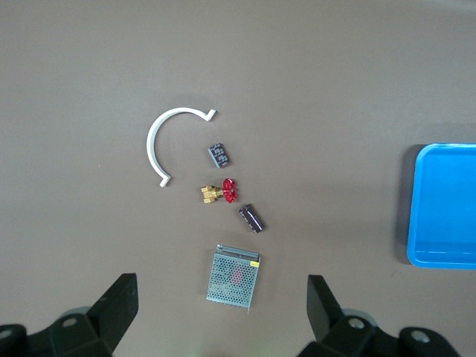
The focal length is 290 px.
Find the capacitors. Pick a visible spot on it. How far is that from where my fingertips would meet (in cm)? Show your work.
Where the fingertips would meet: pixel (222, 290), depth ≈ 16.4 cm
Capacitors: pixel (219, 155), depth ≈ 60.3 cm
Forward = object depth - fingertip depth = 60.3 - 16.4 = 43.9 cm
Right of the fingertips ≈ -3.3 cm
Down from the fingertips ≈ -11.8 cm
Distance = √(forward² + right² + down²) = √(43.9² + (-3.3)² + (-11.8)²) = 45.6 cm
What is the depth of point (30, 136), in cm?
64.4
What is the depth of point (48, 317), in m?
0.703
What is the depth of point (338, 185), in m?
0.626
